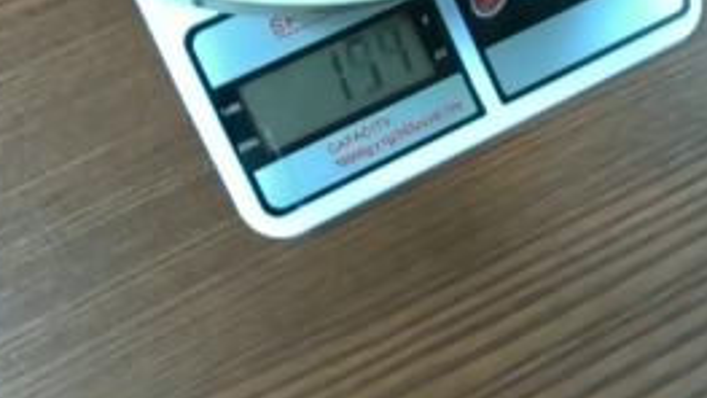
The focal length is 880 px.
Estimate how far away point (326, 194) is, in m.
0.24
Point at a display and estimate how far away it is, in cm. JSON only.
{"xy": [369, 65], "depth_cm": 24.2}
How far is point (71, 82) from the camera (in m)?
0.24
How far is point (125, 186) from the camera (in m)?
0.24
